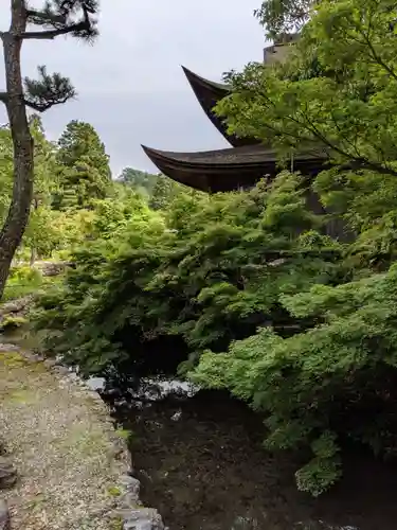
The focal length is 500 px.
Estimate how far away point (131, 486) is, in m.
3.719
